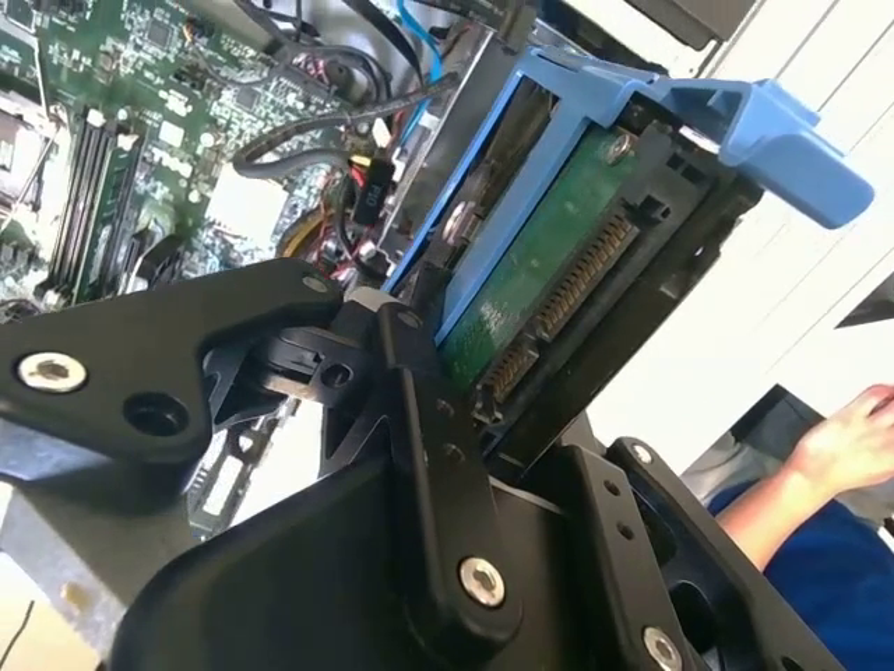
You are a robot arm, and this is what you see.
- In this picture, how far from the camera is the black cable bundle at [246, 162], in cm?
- 20.7 centimeters
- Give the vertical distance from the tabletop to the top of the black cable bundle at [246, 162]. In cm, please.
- 17.7 centimeters
